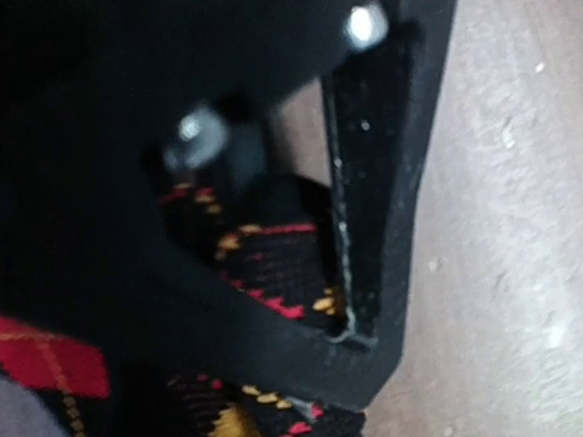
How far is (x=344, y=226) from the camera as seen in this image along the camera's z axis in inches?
2.72

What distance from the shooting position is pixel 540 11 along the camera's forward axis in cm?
10.2

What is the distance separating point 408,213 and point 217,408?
0.212 ft

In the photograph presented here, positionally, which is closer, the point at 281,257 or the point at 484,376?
the point at 281,257

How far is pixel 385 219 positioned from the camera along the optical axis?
0.065m

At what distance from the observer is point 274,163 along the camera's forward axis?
107 mm

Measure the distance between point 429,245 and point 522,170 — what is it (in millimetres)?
31

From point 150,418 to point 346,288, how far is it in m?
0.064

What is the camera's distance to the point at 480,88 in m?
0.102

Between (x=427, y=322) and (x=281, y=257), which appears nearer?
(x=281, y=257)

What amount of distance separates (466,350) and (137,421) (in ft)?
0.278

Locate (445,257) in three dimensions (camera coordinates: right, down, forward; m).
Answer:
(0.037, 0.009, 0.101)

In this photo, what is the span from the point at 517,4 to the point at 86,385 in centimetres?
15.8

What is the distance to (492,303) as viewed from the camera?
9.9 centimetres

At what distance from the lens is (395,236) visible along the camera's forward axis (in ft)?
0.219

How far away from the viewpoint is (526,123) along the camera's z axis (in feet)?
0.330

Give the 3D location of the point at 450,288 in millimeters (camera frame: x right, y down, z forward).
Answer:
(38, 17, 100)

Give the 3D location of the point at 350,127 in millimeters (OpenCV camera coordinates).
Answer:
(8, -13, 61)

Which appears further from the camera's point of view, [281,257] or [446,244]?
[446,244]

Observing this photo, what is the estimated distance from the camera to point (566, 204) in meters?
0.098
